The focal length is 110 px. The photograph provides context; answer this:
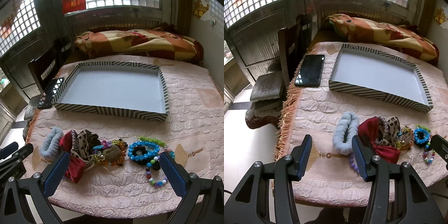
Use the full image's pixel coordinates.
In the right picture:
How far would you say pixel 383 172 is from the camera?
61 millimetres

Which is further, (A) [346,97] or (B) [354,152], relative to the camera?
(A) [346,97]

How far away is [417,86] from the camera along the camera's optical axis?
0.306m

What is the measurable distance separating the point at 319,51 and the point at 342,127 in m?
0.326

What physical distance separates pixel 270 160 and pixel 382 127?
1.125 metres

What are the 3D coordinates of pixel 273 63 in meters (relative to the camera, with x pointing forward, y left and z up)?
(0.785, 0.573, 0.450)

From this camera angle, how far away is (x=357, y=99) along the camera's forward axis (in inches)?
10.41

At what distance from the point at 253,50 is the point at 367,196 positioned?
1.137 m

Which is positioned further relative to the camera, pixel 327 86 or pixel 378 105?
pixel 327 86

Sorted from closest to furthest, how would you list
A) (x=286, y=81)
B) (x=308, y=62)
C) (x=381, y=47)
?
(x=308, y=62), (x=381, y=47), (x=286, y=81)

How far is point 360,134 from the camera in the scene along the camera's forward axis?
0.628 feet

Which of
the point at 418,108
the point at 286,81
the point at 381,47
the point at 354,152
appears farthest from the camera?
the point at 286,81

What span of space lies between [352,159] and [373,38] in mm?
473

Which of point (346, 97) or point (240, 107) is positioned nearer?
point (346, 97)

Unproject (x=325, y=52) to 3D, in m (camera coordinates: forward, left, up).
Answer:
(0.365, 0.039, 0.232)

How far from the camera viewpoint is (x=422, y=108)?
0.778 feet

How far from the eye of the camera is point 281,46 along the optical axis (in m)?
0.310

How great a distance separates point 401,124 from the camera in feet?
0.767

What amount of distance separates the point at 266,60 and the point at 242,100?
1.043 m

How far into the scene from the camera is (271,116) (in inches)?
27.19

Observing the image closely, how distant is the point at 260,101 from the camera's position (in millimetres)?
613

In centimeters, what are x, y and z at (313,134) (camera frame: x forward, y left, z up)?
(21.4, 4.6, -4.6)

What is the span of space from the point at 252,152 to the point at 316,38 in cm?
126.9
